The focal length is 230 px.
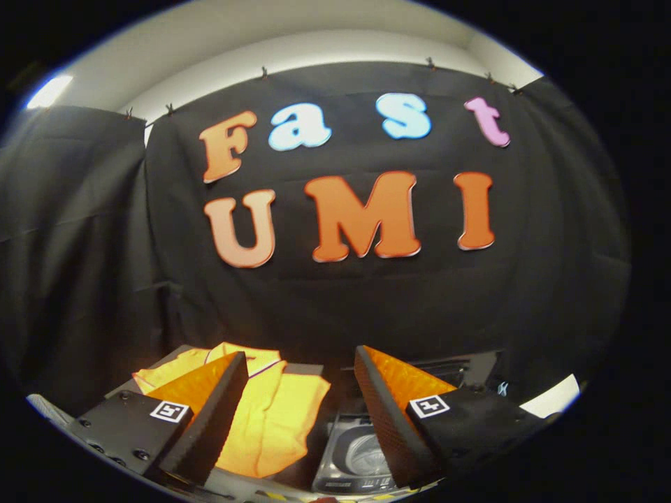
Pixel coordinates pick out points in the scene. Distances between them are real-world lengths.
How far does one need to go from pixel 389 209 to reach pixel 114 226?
1035mm

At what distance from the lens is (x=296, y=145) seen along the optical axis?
0.746 metres

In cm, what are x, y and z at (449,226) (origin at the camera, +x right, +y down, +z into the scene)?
(42.1, -10.6, 74.7)

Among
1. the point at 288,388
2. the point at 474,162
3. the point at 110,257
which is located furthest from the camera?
the point at 474,162

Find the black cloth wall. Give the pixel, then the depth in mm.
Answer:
(337, 300), 822 mm

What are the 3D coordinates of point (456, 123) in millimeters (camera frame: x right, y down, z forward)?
(532, -602, 676)

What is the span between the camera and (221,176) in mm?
770

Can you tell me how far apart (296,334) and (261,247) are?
42.9 centimetres

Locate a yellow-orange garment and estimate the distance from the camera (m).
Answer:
(268, 412), 0.314 m

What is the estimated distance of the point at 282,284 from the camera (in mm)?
829

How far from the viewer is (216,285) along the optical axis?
85.4 cm

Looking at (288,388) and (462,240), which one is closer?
(288,388)

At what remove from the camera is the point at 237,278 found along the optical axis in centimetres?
84.1

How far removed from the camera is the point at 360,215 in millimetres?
765

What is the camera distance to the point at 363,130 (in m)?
0.718

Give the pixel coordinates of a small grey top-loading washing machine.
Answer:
(355,454)

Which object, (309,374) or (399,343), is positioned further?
(399,343)

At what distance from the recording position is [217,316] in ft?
2.914

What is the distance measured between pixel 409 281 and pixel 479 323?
454mm

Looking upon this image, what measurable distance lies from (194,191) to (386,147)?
804 mm
